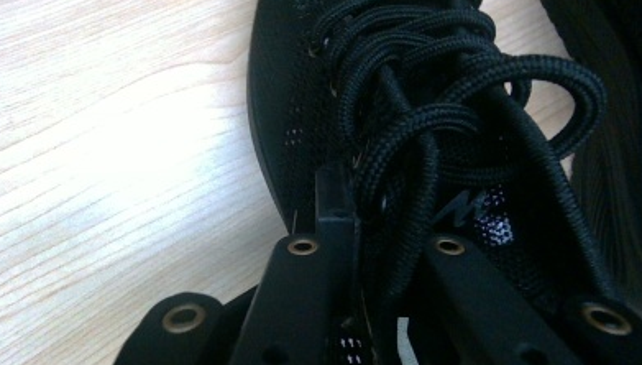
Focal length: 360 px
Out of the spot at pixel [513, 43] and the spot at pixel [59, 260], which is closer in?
spot at pixel [59, 260]
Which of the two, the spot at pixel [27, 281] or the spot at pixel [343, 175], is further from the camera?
spot at pixel [27, 281]
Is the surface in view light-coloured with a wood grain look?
Yes, it's a pale surface with visible wood grain.
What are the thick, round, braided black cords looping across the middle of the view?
Those are shoelaces.
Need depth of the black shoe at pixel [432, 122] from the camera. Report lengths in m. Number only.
0.08
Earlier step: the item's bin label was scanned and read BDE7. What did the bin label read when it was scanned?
BDE7
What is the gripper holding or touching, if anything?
Looks like a black shoelace
